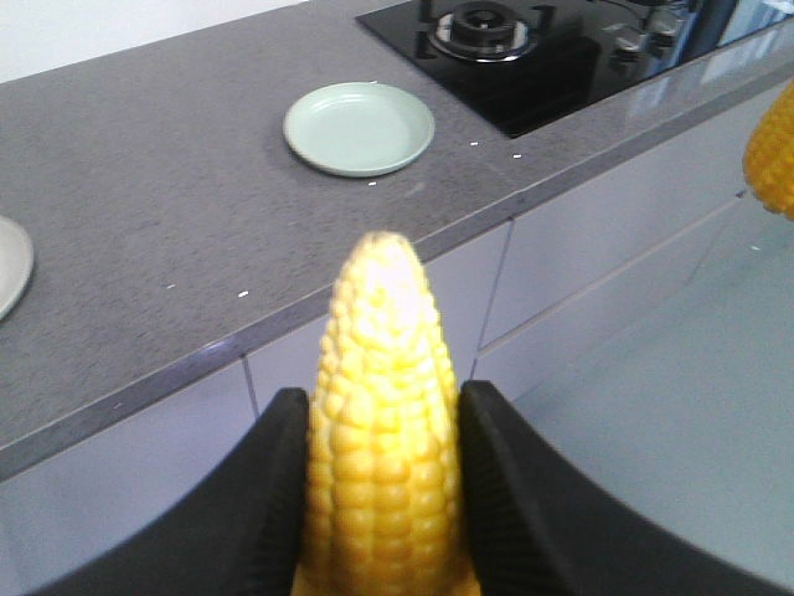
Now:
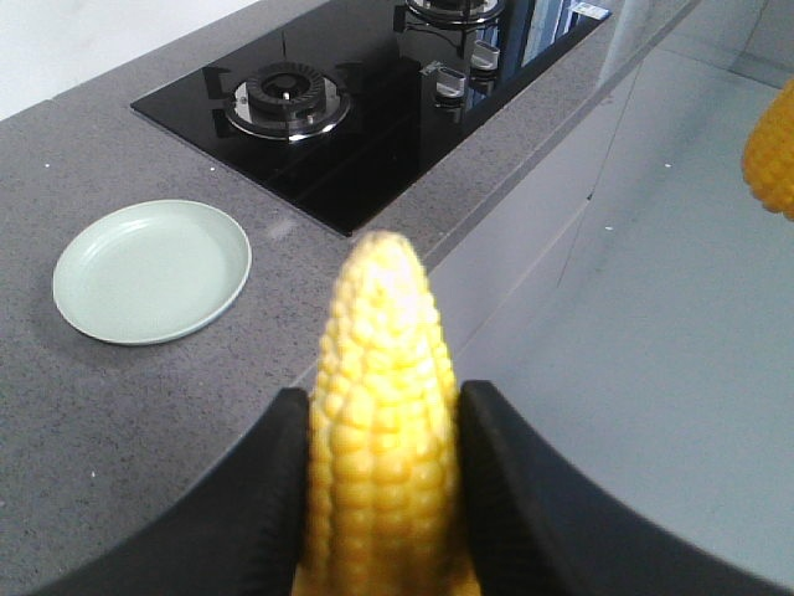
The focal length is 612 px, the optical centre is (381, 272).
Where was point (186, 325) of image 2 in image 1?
[374, 169]
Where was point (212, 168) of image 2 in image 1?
[410, 72]
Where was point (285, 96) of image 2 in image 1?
[483, 26]
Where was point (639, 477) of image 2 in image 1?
[732, 479]
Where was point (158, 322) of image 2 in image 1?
[353, 164]
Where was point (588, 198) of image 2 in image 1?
[738, 195]
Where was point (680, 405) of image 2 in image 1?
[793, 427]
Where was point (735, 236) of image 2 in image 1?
out of view
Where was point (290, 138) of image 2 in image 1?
[478, 60]
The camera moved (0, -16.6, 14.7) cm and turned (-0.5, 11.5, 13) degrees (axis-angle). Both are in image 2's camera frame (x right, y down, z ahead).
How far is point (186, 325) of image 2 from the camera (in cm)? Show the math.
Same point in image 1: (374, 169)
Lens distortion: small
Corrected for the turn = (374, 169) rotated by (0.5, -11.5, -13) degrees = (226, 179)
Shift in y = 179 - 325 = -146 px
Pixels from centre = 179 - 272 = -93 px
Depth = (focal length * move down - pixels from centre * move ahead) / shift = (612 * (-16.6) - (-93) * 14.7) / (-146) = (-10159.2 - (-1367.1)) / (-146) = -8792.1 / (-146) = 60.2 cm
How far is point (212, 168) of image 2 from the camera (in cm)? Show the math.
Same point in image 1: (410, 72)
Lens distortion: small
Corrected for the turn = (410, 72) rotated by (0.5, -11.5, -13) degrees = (240, 75)
Shift in y = 75 - 168 = -93 px
Pixels from centre = 75 - 272 = -197 px
Depth = (focal length * move down - pixels from centre * move ahead) / shift = (612 * (-16.6) - (-197) * 14.7) / (-93) = (-10159.2 - (-2895.9)) / (-93) = -7263.3 / (-93) = 78.1 cm
